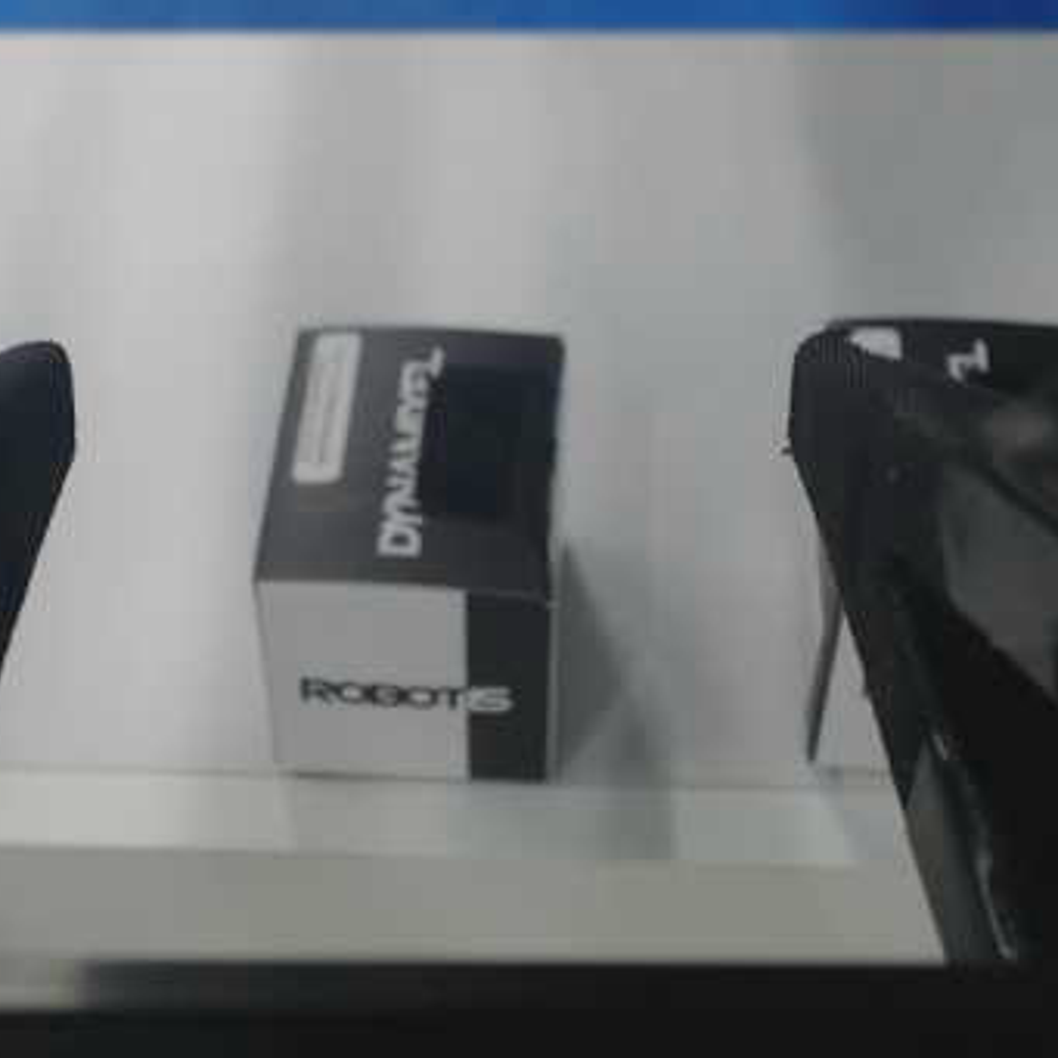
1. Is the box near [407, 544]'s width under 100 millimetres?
yes
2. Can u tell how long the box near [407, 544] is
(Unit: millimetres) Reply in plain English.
The estimated length of the box near [407, 544] is 77 millimetres.
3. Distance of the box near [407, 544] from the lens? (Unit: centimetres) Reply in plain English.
From the viewpoint of this photo, the box near [407, 544] is 32.0 centimetres away.
